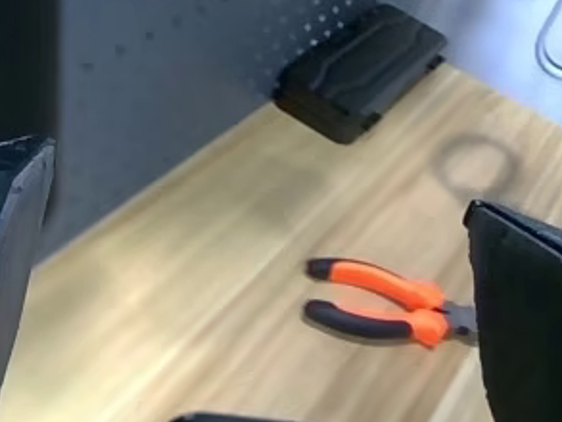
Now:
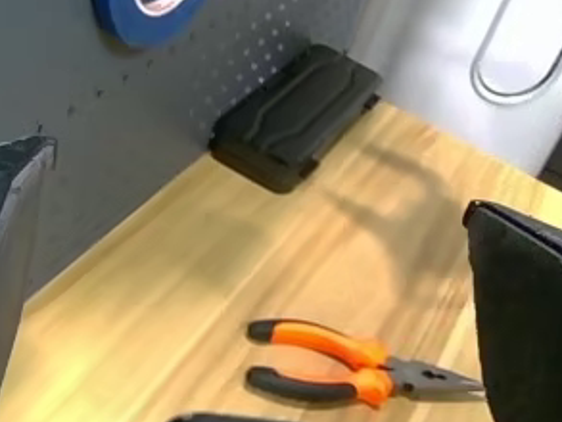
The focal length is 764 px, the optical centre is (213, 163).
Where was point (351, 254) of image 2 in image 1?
[411, 204]
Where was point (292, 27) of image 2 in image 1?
out of view
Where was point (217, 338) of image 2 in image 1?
[276, 274]
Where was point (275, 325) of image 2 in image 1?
[333, 263]
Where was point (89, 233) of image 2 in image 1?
[156, 164]
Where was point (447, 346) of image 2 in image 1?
hidden
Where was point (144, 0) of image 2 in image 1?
out of view
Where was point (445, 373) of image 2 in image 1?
hidden
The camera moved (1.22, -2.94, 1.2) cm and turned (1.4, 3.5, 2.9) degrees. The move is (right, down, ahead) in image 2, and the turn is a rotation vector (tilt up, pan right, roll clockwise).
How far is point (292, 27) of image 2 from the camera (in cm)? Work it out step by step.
Match in image 1: out of view, so can't triangulate
Depth by eye ~ 66.3 cm
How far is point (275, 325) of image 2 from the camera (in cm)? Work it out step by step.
Match in image 1: (333, 263)
Lens distortion: small
With the camera's turn undone = (333, 263) rotated by (-1.4, -3.5, -2.9) degrees = (291, 276)
Disparity in y = 276 - 325 = -49 px
Pixels from centre = 276 - 163 = 113 px
Depth = (focal length * move down - pixels from centre * move ahead) / disparity = (764 * (-2.94) - 113 * 1.2) / (-49) = (-2246.16 - 135.6) / (-49) = -2381.76 / (-49) = 48.6 cm
